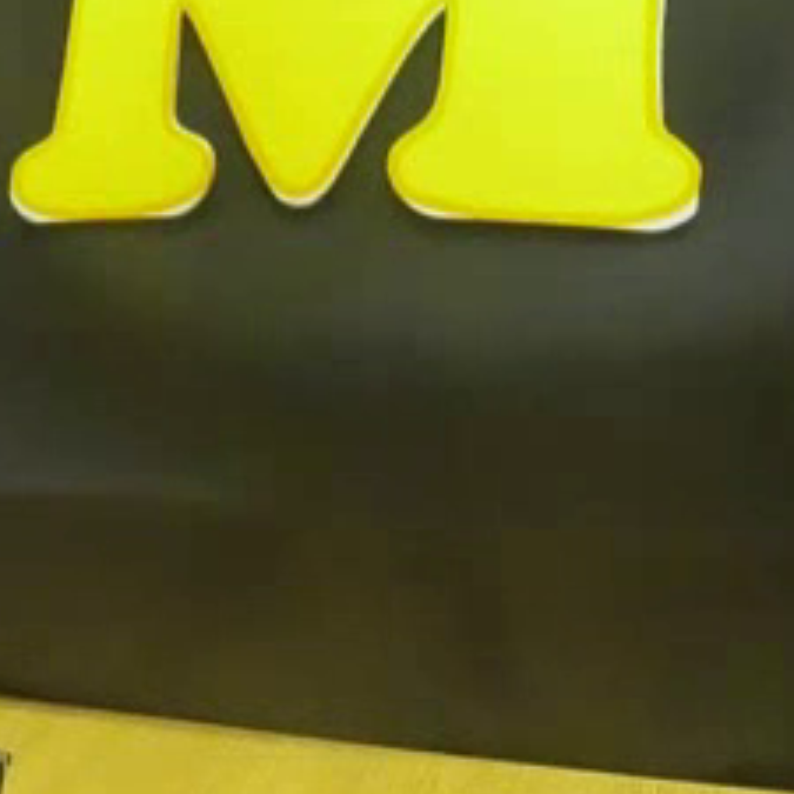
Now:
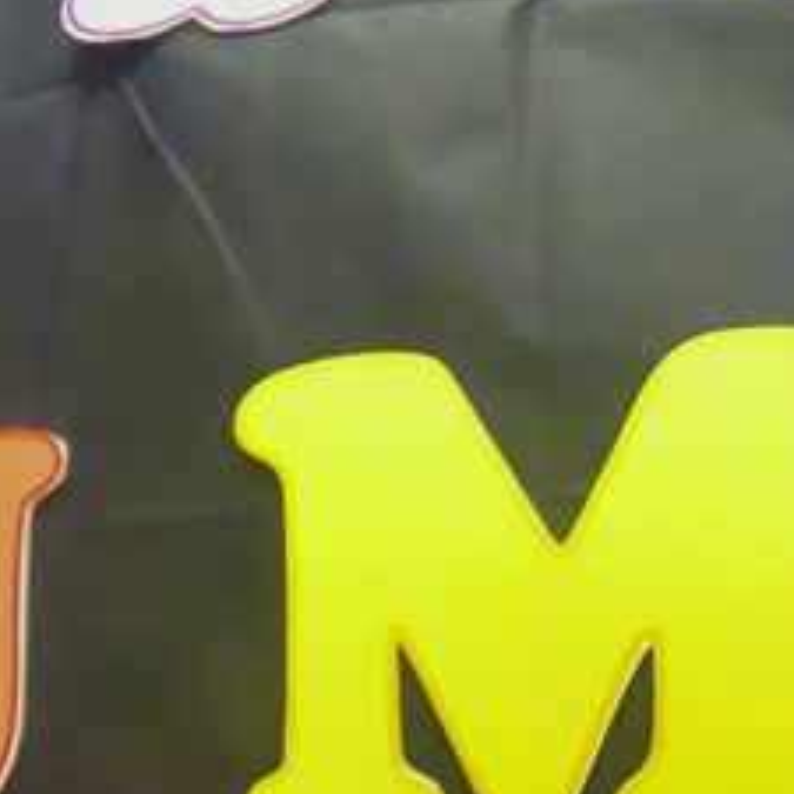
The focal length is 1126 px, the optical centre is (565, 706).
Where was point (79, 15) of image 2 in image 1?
out of view
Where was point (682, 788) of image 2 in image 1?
[463, 142]
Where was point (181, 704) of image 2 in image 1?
out of view
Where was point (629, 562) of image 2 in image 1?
out of view
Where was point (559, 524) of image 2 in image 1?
out of view
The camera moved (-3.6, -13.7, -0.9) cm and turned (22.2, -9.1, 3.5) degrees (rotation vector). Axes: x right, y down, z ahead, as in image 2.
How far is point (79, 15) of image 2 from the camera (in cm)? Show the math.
Match in image 1: out of view, so can't triangulate
Depth ≈ 65.3 cm
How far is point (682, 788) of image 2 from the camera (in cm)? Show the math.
Match in image 1: (463, 142)
Lens distortion: too large to triangulate
Depth ≈ 55.5 cm
